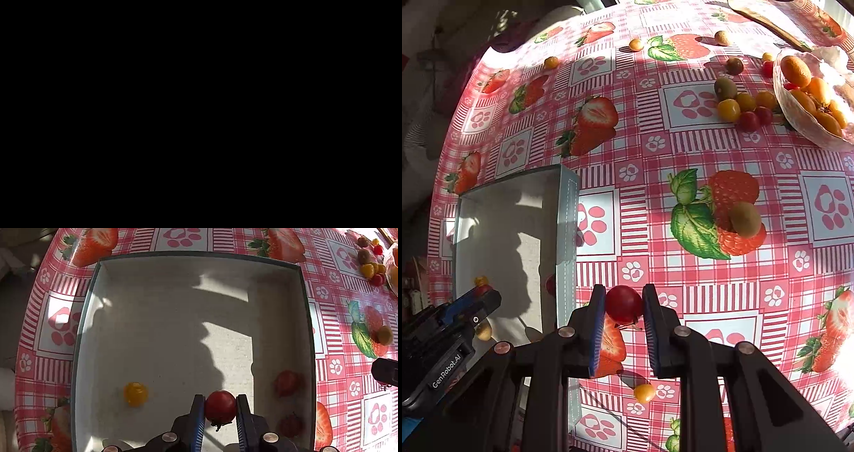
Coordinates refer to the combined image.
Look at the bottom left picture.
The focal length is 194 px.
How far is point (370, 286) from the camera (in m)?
0.236
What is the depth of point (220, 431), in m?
0.167
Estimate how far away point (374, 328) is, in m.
0.218
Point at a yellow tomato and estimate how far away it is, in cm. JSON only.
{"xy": [135, 394], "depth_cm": 15.0}
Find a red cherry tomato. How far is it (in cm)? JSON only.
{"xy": [220, 406], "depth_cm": 11.6}
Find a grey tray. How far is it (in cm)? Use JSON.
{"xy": [188, 262], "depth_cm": 17.8}
